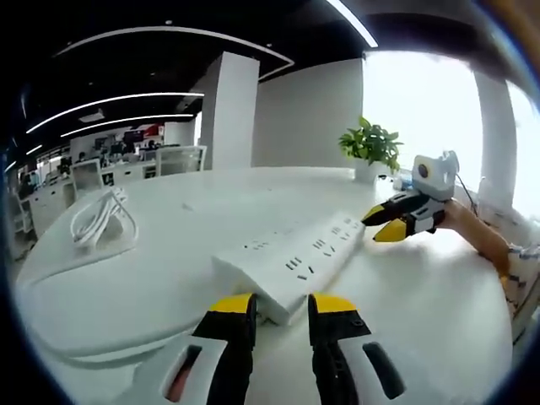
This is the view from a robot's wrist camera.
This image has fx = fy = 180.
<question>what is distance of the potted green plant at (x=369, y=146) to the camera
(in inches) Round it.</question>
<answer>It's roughly 31 inches from the lens.</answer>
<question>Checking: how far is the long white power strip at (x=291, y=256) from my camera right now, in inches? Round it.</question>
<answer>That's 6 inches.</answer>
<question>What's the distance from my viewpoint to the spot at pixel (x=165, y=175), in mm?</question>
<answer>It's about 1239 millimeters away.</answer>
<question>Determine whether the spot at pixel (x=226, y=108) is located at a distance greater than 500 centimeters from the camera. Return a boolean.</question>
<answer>False</answer>
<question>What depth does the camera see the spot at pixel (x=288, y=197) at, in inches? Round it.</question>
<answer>18 inches.</answer>
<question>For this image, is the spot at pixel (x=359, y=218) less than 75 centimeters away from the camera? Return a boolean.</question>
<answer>True</answer>
